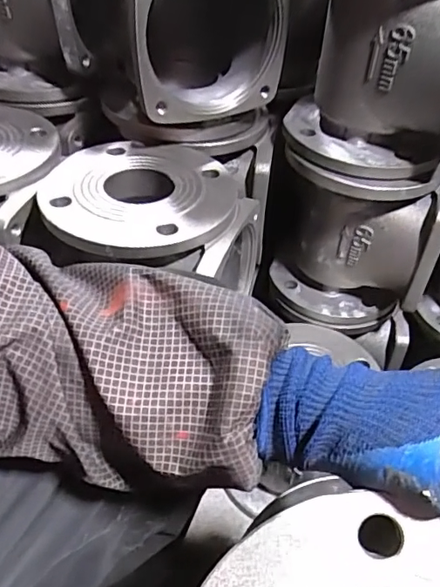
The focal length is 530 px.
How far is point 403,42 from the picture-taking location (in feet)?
1.52

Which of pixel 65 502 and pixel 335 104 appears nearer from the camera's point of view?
pixel 65 502

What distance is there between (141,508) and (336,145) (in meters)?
0.41

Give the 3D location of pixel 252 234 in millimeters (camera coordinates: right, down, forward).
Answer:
(34, -60, 552)

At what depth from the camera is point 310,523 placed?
21.8cm

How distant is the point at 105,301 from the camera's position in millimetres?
265

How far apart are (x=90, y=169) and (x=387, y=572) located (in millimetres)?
447

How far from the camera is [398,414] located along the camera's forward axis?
0.21 metres

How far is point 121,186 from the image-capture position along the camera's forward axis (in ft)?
1.70

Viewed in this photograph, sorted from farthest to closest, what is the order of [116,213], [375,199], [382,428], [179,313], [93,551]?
1. [375,199]
2. [116,213]
3. [93,551]
4. [179,313]
5. [382,428]

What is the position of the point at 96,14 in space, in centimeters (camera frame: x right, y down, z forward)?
(-13.3, -30.2, 60.9)

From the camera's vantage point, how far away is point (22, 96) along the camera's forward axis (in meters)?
0.62

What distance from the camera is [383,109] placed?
1.690 ft

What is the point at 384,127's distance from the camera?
531 millimetres

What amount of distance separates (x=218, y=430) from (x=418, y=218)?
1.407 feet

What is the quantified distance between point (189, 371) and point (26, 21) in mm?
504

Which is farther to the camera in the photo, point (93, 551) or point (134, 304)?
point (93, 551)

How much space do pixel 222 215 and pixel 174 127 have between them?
0.14 meters

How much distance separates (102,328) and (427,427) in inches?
5.78

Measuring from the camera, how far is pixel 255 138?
611 mm

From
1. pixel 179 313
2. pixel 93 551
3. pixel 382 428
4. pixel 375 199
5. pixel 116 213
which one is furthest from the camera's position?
pixel 375 199

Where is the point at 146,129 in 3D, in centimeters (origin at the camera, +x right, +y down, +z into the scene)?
(-7.6, -17.1, 57.5)

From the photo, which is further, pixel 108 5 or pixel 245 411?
pixel 108 5
